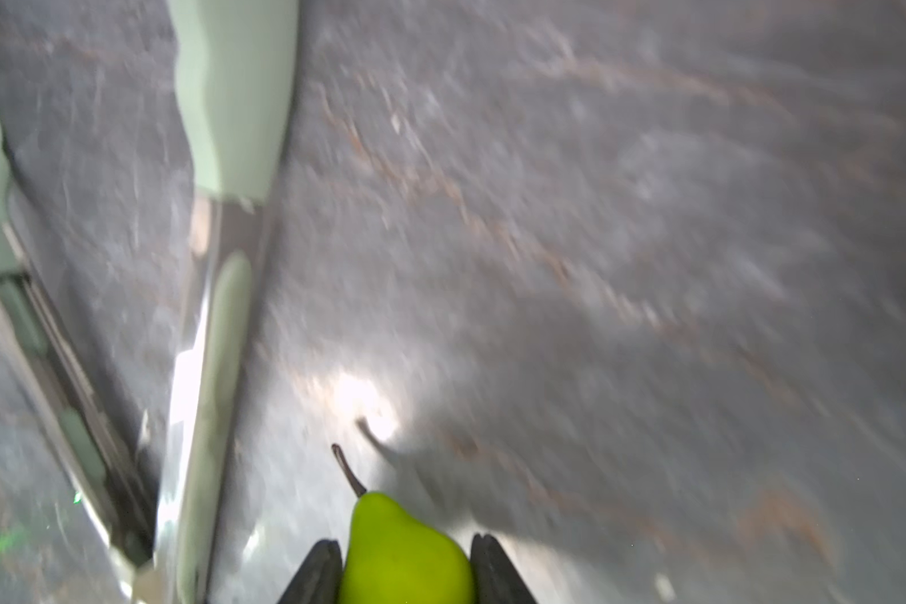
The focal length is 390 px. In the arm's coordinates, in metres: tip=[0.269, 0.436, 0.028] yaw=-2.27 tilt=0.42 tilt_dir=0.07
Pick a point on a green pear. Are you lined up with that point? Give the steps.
Green pear: at (402, 590)
Where the gripper would land: (408, 557)
Offset right in the picture ≈ 0.004 m
Offset up in the picture ≈ 0.007 m (measured parallel to the ground, though from here the point appears below the landing spot)
Picture right, in the arm's axes = (cos(yaw), sin(yaw)) = (cos(-2.27), sin(-2.27)) = (-0.644, -0.765)
Picture up, in the arm's axes = (-sin(yaw), cos(yaw)) = (0.765, -0.644)
Move = offset right × picture right + offset up × picture up = 0.004 × (-0.644, -0.765) + 0.007 × (0.765, -0.644) = (0.003, -0.008) m
Target = tip + move = (0.269, 0.436) + (0.003, -0.008) = (0.272, 0.428) m
Distance to move = √(0.003² + (-0.008)²) = 0.009 m
Lined up (within 0.02 m)? 0.009 < 0.02, so yes
